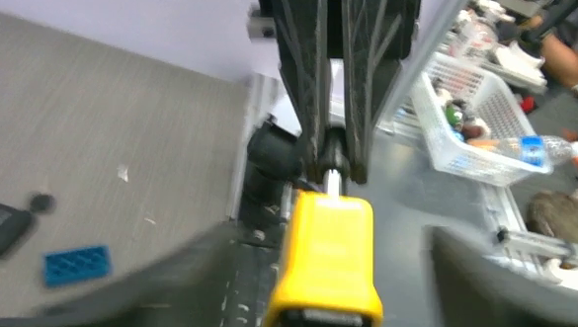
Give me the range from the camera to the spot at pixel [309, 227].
about 11.1 cm
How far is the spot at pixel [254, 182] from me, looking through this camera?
about 63.4 cm
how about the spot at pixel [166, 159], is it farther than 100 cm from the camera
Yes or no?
no
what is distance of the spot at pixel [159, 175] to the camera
about 64.6 cm
